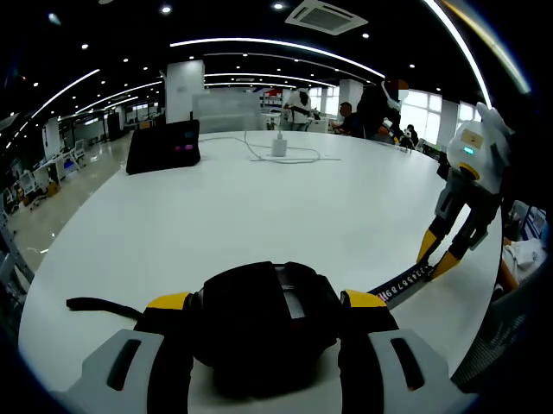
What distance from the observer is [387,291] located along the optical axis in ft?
0.46

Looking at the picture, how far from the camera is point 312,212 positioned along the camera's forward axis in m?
0.29

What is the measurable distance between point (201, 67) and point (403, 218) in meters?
5.32

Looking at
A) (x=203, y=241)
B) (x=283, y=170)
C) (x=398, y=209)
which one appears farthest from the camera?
(x=283, y=170)

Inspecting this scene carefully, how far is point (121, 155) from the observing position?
315.5 cm

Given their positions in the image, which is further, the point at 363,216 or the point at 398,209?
the point at 398,209

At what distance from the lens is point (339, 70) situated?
408.7 cm

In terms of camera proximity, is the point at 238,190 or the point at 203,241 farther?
the point at 238,190

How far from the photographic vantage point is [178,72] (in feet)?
10.71

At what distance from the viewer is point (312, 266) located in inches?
7.60

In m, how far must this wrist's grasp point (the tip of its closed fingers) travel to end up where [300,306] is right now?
0.05

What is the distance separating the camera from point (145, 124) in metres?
4.03

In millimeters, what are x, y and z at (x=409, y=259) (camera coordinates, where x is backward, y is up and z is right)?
(-197, -70, 194)

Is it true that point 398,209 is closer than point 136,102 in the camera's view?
Yes

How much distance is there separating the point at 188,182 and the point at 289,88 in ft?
20.71

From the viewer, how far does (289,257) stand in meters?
0.20

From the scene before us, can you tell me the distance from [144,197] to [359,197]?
437 millimetres

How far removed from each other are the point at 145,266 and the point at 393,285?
275 mm

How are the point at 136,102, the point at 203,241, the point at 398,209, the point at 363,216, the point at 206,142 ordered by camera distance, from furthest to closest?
1. the point at 136,102
2. the point at 206,142
3. the point at 398,209
4. the point at 363,216
5. the point at 203,241

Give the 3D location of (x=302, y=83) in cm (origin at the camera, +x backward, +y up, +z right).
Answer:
(-516.2, 438.8, 105.8)

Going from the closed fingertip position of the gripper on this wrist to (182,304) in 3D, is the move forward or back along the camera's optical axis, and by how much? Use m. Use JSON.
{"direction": "back", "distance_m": 0.037}

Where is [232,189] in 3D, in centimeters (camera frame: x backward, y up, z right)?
(-34.2, 3.9, -7.7)

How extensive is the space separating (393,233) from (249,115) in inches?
43.64

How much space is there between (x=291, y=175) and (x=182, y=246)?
29.2cm

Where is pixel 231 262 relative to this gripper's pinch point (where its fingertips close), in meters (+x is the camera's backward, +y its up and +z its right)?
(-0.077, 0.000, -0.049)

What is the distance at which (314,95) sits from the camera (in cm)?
527.7

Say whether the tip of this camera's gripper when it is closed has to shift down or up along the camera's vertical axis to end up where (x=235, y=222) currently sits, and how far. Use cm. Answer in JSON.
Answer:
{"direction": "up", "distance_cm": 4.1}
